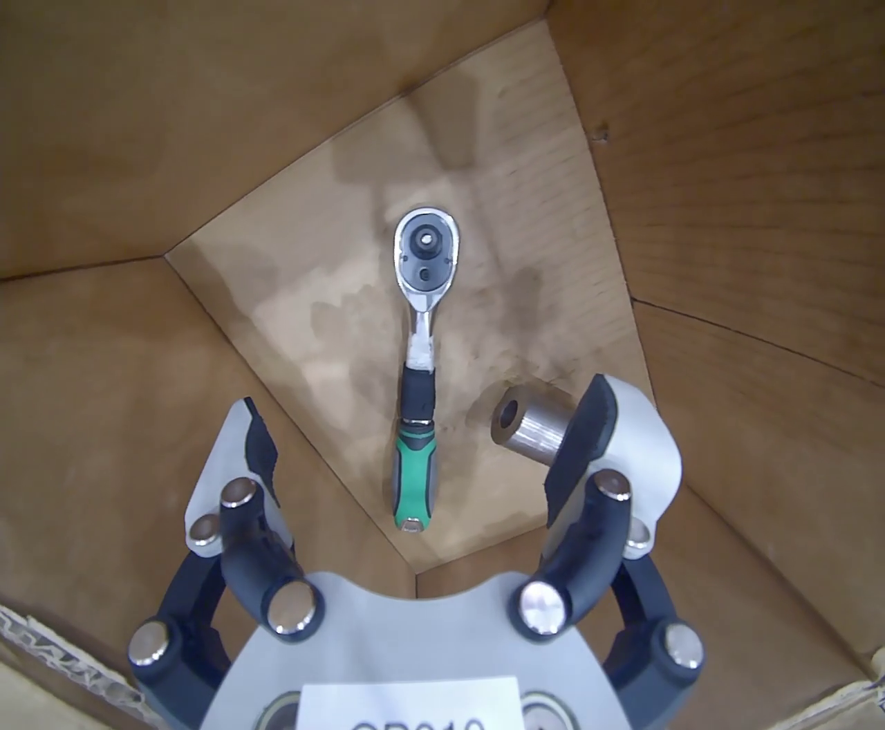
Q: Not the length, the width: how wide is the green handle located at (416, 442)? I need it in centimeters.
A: Best guess: 3.0 centimeters.
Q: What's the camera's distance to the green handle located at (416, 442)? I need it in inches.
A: That's 8.7 inches.
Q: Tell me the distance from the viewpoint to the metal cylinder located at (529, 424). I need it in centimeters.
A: Maybe 19.4 centimeters.
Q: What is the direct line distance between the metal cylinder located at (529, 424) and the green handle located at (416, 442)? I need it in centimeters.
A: The distance is about 7.4 centimeters.
